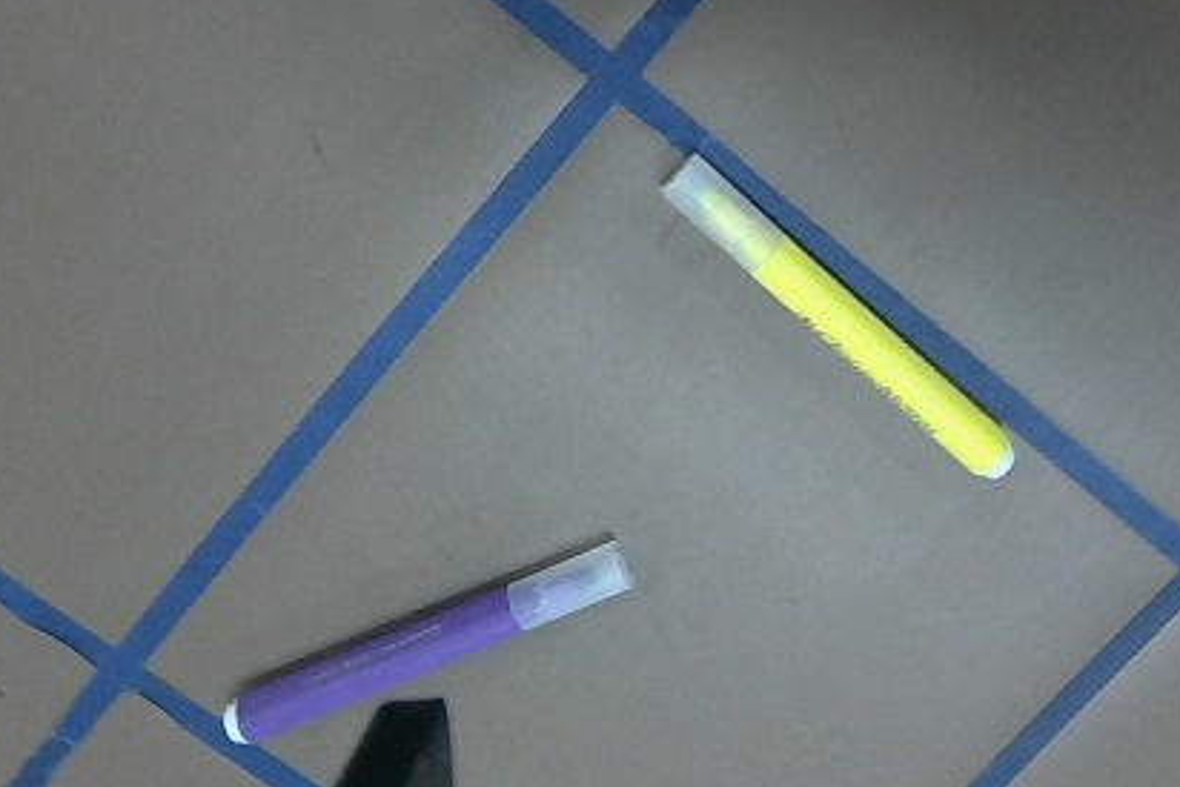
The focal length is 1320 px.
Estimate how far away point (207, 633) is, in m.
0.398
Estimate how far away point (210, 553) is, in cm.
39.1
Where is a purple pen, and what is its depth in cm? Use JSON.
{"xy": [405, 653], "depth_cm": 39.6}
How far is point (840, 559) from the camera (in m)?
0.402
